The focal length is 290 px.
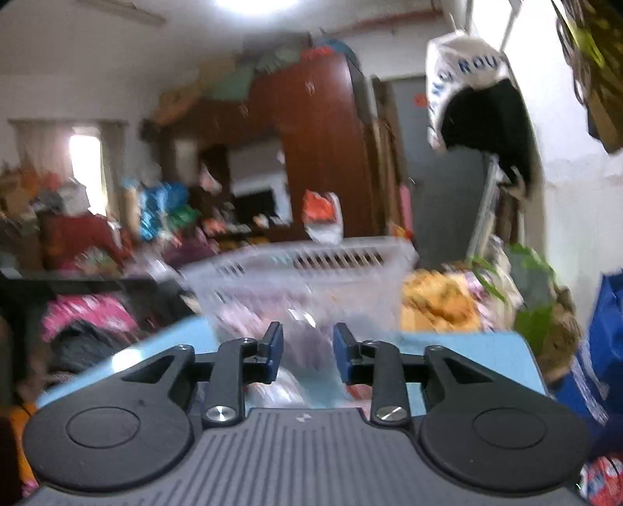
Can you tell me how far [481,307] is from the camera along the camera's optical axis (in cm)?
90.3

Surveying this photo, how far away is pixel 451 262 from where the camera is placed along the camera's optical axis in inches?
97.78

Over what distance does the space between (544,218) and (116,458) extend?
137.1 centimetres

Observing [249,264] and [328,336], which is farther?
[249,264]

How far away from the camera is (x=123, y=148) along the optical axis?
322.2cm

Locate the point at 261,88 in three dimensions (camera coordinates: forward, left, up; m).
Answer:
(2.598, 0.477, 1.754)

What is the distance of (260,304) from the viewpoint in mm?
309

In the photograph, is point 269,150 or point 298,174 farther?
point 269,150

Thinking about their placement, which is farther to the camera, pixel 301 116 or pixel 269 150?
pixel 269 150

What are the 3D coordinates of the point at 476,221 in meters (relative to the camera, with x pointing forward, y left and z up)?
(2.331, -1.546, 0.349)

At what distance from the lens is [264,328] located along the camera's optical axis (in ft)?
1.054

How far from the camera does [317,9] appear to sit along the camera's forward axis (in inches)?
91.89

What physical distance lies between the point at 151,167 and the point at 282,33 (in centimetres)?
238.5

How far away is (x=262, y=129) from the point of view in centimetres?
271.0

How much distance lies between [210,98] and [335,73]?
1.534m

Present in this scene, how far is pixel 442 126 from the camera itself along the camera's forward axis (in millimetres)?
1077

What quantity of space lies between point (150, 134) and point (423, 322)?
165.45 inches
